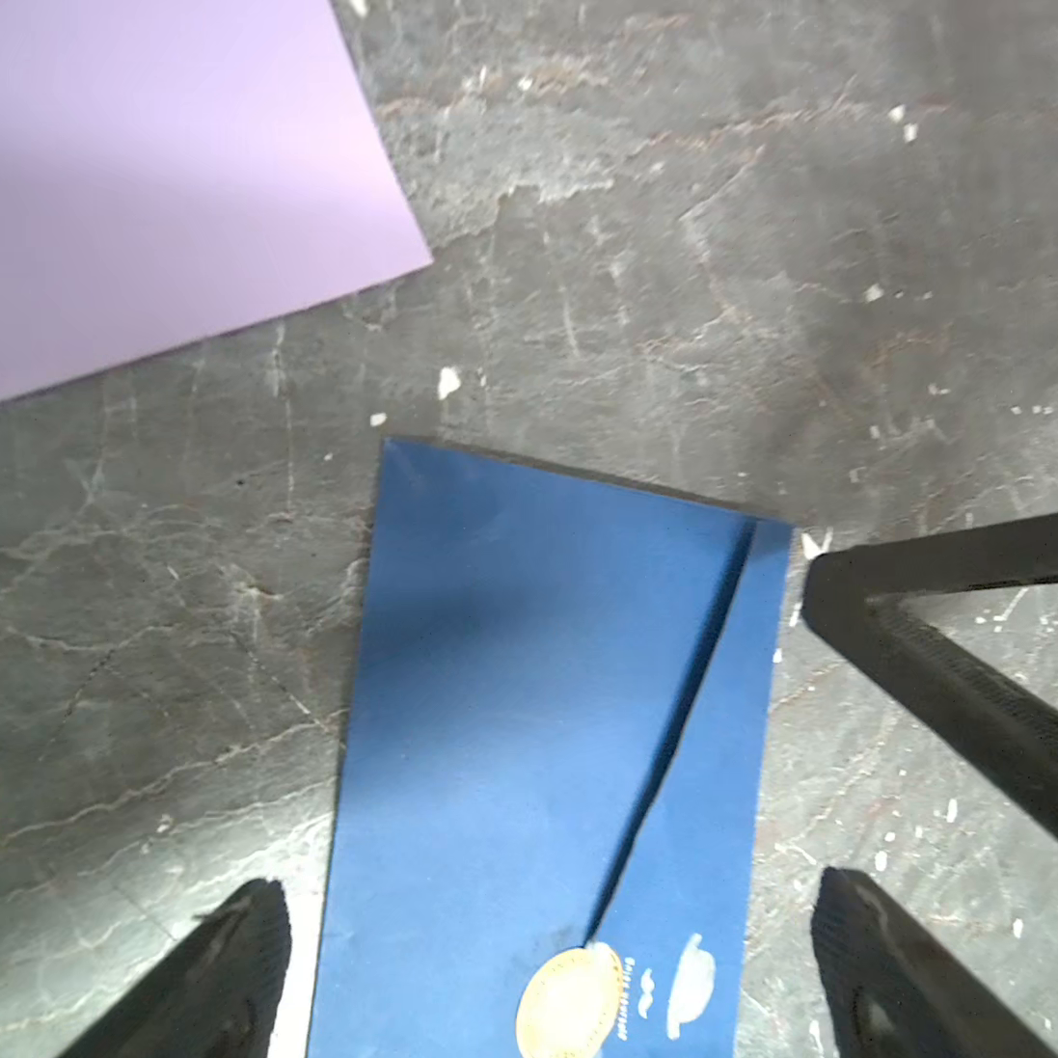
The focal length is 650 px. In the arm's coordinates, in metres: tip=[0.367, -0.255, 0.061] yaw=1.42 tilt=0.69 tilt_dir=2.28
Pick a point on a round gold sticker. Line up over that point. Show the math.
Round gold sticker: pixel (565, 1010)
Where the gripper would land: (453, 822)
Gap right in the picture: about 0.027 m
Gap up in the picture: about -0.044 m
Picture right, in the arm's axes = (cos(yaw), sin(yaw)) = (cos(1.42), sin(1.42)) = (0.150, 0.989)
Picture up, in the arm's axes = (-sin(yaw), cos(yaw)) = (-0.989, 0.150)
Move = gap right * picture right + gap up * picture up = 0.027 * (0.150, 0.989) + (-0.044) * (-0.989, 0.150) = (0.048, 0.020) m
Goal = tip + move = (0.367, -0.255) + (0.048, 0.020) = (0.415, -0.235) m
Length of the move = sqrt(0.048^2 + 0.020^2) = 0.052 m
Lined up before moving (within 0.02 m)? 0.052 >= 0.02, so no
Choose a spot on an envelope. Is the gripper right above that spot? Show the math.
Envelope: pixel (571, 609)
Where the gripper would land: (453, 822)
Gap right in the picture: about 0.027 m
Gap up in the picture: about 0.041 m
Picture right, in the arm's axes = (cos(yaw), sin(yaw)) = (cos(1.42), sin(1.42)) = (0.150, 0.989)
Picture up, in the arm's axes = (-sin(yaw), cos(yaw)) = (-0.989, 0.150)
Move = gap right * picture right + gap up * picture up = 0.027 * (0.150, 0.989) + 0.041 * (-0.989, 0.150) = (-0.036, 0.033) m
Goal = tip + move = (0.367, -0.255) + (-0.036, 0.033) = (0.331, -0.222) m
Length of the move = sqrt((-0.036)^2 + 0.033^2) = 0.049 m
Lined up (within 0.02 m)? 0.049 >= 0.02, so no
